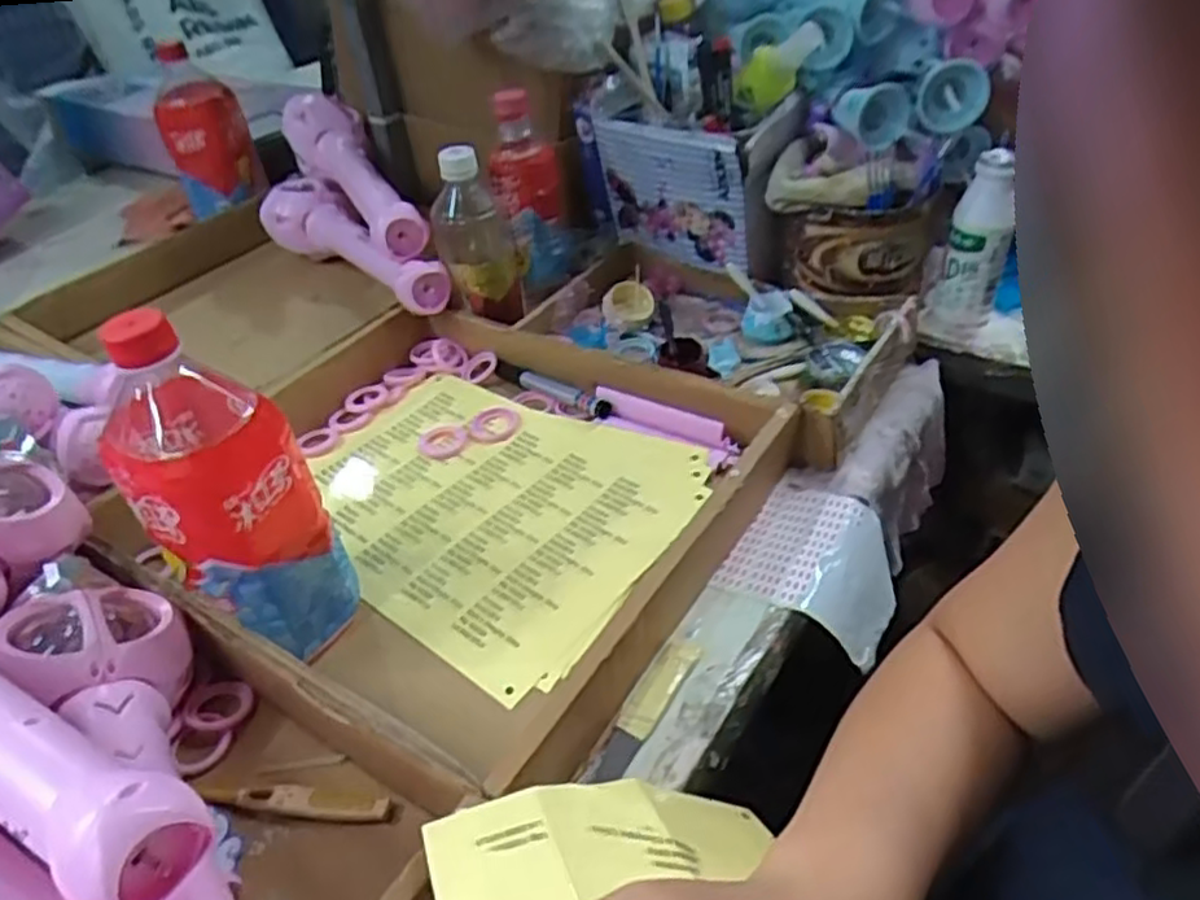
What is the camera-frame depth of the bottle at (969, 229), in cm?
71.3
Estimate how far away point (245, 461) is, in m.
0.415
